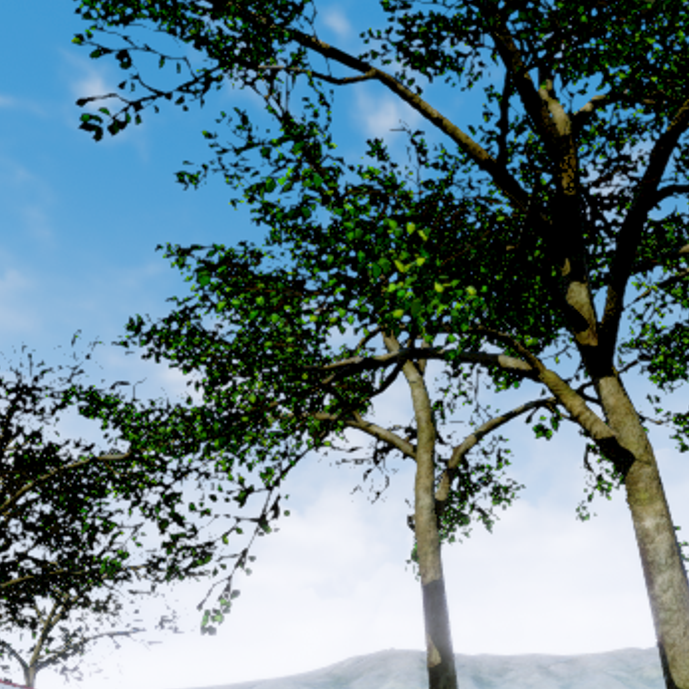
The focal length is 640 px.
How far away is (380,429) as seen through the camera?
91.9ft

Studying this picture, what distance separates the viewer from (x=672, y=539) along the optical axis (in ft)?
30.0

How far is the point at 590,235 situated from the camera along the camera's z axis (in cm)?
1011

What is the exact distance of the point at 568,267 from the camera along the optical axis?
495 inches

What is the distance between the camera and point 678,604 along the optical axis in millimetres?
8528

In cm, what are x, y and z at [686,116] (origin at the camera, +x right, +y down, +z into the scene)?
(563, -373, 958)

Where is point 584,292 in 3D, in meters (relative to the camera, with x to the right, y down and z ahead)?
(4.95, -1.04, 12.18)

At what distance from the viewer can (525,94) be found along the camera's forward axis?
12856mm

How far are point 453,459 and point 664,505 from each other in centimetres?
1664

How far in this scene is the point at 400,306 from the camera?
24.3ft

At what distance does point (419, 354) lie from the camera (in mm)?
13944

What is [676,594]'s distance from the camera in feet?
28.3

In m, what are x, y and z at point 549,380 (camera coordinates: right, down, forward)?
(3.98, 0.69, 11.57)

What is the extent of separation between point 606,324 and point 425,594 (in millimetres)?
15390
